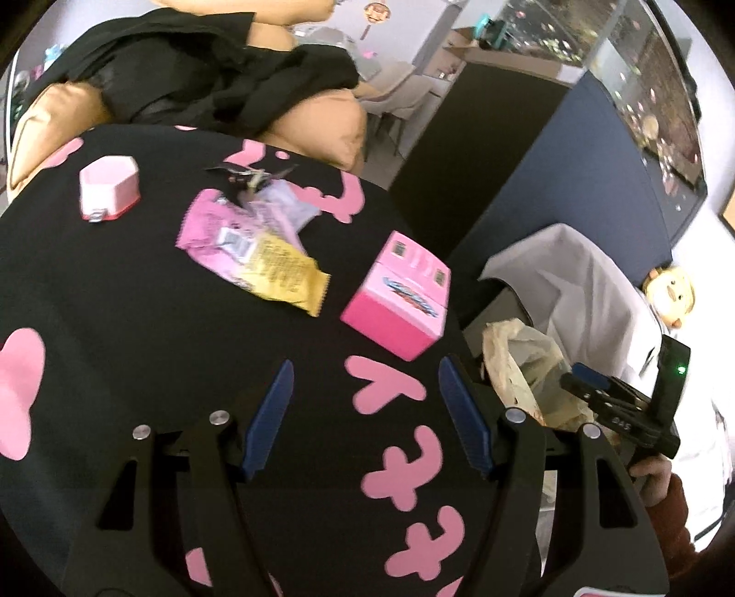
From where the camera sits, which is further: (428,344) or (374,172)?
(374,172)

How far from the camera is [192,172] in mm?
259

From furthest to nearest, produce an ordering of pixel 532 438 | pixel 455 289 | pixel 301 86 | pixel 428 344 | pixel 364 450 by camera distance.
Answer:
pixel 455 289 > pixel 301 86 > pixel 428 344 > pixel 364 450 > pixel 532 438

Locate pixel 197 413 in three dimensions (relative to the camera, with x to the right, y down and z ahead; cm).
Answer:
(-9.6, 6.9, 13.0)

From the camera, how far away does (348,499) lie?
0.139 meters

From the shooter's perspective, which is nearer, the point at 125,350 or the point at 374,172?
the point at 125,350

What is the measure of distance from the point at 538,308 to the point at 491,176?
0.262 meters

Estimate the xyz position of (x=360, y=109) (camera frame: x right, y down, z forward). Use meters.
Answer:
(-0.008, -0.339, 0.442)

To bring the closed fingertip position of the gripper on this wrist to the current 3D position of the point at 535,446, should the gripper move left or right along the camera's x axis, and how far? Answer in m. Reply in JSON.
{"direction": "right", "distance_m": 0.047}

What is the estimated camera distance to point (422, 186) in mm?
693

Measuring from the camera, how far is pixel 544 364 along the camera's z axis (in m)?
0.372

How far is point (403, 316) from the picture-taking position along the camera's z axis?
210 millimetres

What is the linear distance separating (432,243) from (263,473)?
1.807ft

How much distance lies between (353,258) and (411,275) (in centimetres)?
8.1

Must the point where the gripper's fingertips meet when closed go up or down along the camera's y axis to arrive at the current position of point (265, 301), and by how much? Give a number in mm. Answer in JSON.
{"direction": "up", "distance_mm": 29}

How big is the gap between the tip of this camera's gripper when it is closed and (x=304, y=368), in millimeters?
74

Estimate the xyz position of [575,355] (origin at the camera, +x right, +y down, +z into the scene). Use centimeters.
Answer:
(35.5, 10.5, 37.1)

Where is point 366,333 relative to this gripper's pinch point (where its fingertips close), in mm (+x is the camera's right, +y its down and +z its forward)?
(2, -2, 102)

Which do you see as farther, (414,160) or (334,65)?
(414,160)

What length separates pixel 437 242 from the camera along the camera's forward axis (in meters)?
0.579

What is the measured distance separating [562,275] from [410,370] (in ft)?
1.311

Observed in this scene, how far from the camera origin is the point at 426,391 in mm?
228

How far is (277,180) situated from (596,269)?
1.683 ft

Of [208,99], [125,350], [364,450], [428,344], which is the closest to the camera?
[125,350]

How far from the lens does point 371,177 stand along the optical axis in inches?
77.93

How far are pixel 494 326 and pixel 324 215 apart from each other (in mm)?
251

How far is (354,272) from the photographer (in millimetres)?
286
